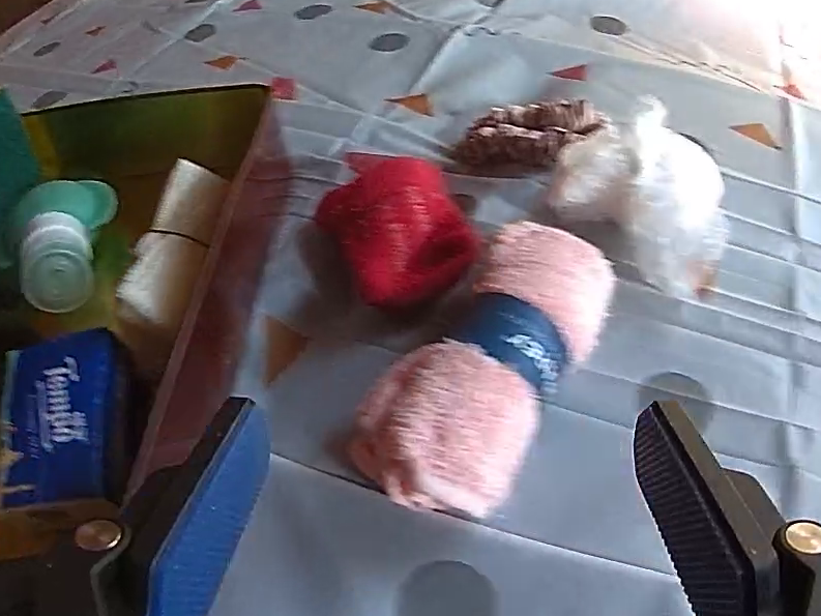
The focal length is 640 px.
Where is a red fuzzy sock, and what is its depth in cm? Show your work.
Position in the image: (405, 240)
Edges: (348, 263), (452, 201)
Span in pixels = √((452 - 348)² + (263 - 201)²) = 121 px
Actual span ≈ 5.6 cm
Distance = focal length · actual span / span in pixels = 640 · 5.6 / 121 = 29.6 cm
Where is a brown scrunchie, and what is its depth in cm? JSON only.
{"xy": [515, 134], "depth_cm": 33.1}
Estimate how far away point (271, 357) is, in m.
0.26
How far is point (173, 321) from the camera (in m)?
0.22
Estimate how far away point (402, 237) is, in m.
0.27
